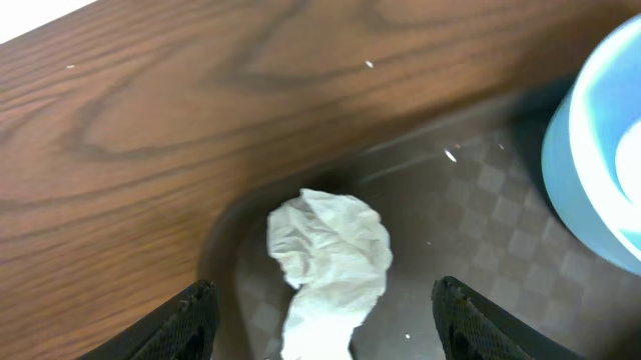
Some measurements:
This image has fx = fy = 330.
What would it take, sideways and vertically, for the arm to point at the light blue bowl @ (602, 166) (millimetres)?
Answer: 134mm to the right, then 11mm up
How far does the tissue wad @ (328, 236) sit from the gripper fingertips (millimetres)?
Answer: 52mm
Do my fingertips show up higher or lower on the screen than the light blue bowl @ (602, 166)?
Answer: lower
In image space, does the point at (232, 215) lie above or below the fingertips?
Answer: above
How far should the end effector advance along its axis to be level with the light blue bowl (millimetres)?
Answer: 71mm
